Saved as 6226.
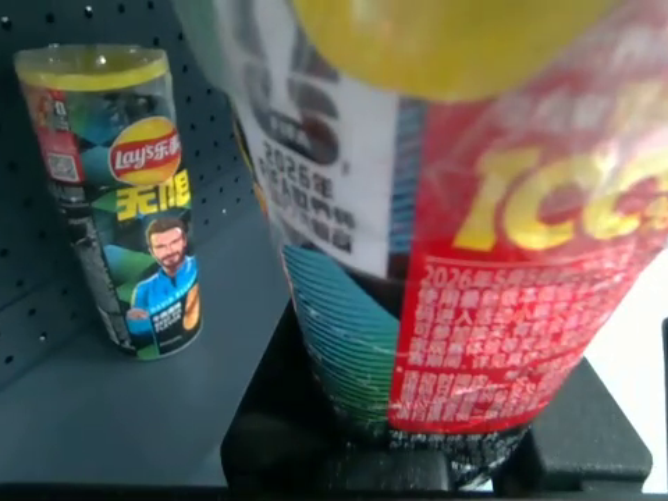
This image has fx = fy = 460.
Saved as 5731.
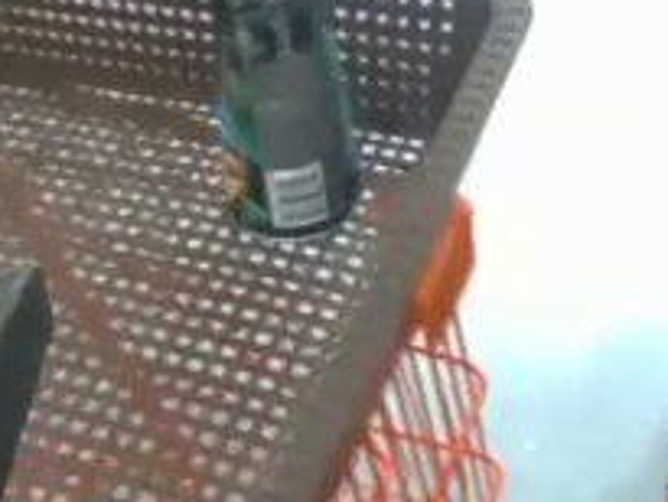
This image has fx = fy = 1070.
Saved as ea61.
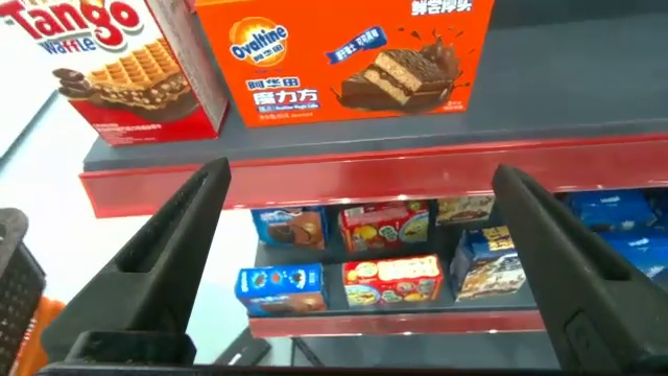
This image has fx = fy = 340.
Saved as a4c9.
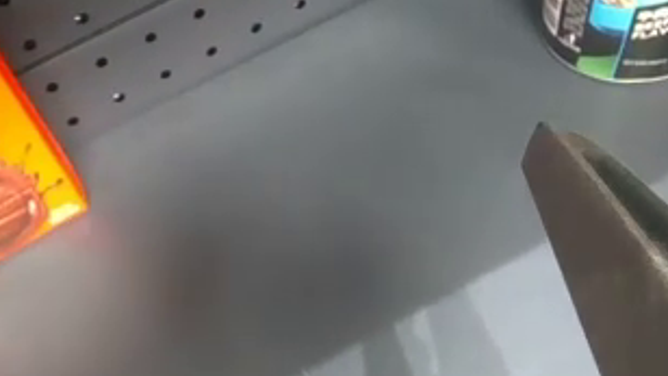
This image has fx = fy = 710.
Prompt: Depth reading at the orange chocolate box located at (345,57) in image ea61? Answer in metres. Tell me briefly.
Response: 0.213 m or so.

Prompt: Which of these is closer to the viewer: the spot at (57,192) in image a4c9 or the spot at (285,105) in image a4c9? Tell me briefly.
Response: It's the spot at (57,192) in image a4c9.

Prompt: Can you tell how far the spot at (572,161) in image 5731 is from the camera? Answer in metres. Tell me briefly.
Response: 1.481 m from the camera.

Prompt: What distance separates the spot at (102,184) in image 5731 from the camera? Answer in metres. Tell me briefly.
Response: I'd say 0.537 m.

